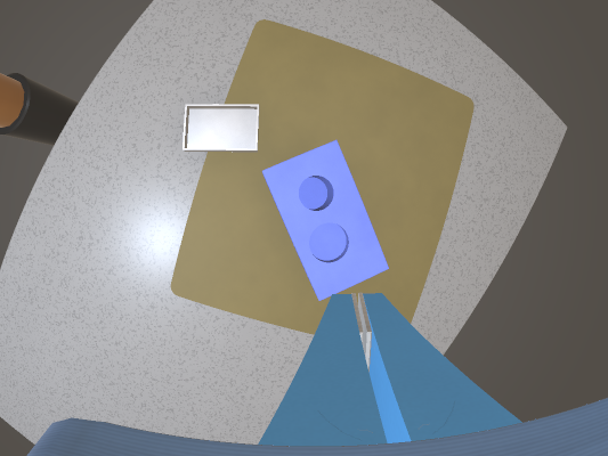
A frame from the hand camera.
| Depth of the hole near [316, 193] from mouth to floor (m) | 0.040 |
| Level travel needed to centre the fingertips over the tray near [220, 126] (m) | 0.142 |
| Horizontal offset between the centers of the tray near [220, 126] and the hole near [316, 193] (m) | 0.133 |
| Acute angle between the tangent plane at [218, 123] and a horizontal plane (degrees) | 0 |
